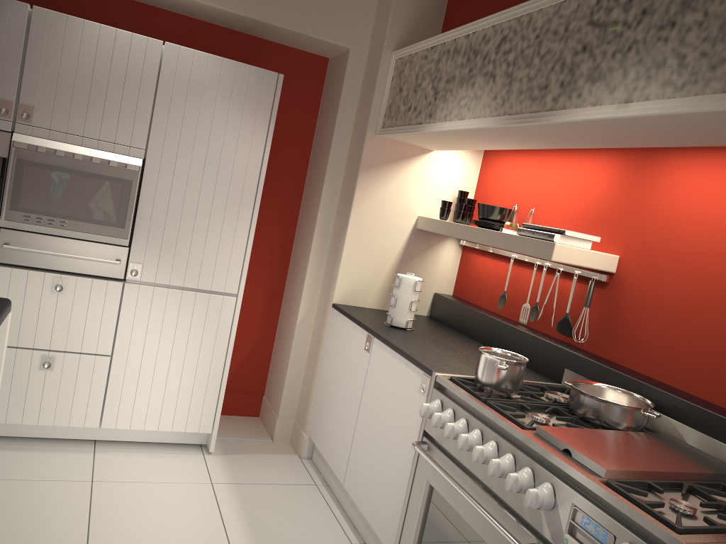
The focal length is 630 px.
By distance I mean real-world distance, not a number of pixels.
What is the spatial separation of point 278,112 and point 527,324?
86.1 inches

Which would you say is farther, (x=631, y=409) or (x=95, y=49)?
(x=95, y=49)

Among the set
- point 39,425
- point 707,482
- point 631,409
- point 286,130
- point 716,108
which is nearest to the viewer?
point 716,108

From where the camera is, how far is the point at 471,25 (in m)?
2.93

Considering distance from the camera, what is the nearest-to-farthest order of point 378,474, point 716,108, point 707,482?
point 716,108 < point 707,482 < point 378,474

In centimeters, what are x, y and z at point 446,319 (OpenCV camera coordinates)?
(52, 32, 396)

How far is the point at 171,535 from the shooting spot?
2.86 meters

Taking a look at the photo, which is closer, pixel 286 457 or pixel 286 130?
pixel 286 457

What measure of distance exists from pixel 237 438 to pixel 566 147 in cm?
270

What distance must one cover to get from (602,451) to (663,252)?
3.60 feet

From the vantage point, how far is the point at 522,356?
2.58 meters

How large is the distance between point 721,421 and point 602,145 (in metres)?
1.12

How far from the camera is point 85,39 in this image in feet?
10.3

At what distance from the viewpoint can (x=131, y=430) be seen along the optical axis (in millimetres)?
3667

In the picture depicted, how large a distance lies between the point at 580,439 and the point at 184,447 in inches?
101

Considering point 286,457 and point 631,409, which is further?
point 286,457

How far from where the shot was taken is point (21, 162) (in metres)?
3.12

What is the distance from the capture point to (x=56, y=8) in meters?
3.72

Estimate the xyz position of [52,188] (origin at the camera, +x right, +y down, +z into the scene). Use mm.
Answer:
(-1577, -408, 3190)

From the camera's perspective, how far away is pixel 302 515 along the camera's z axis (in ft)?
10.7

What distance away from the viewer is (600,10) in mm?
2140

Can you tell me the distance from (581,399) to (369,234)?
1.89 meters

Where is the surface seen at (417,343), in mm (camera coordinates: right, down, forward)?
(277, 382, 3172)
